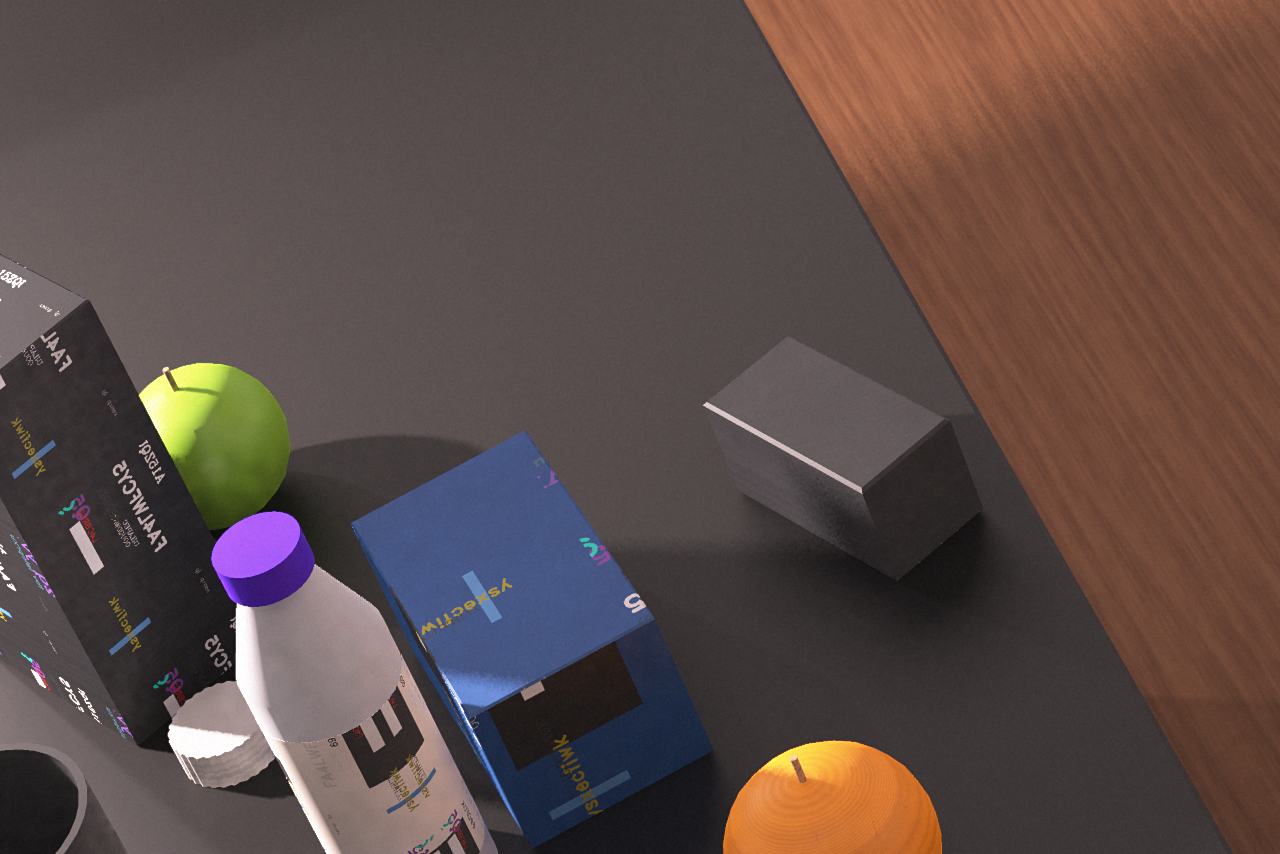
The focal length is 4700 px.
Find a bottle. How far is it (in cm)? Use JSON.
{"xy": [340, 703], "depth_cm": 150.0}
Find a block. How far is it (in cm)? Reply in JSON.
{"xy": [844, 457], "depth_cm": 160.9}
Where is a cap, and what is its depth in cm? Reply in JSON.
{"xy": [219, 737], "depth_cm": 165.1}
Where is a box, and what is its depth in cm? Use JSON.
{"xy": [532, 638], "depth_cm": 155.9}
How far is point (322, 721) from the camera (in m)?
1.50
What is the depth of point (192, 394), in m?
1.74
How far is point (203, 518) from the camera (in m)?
1.74
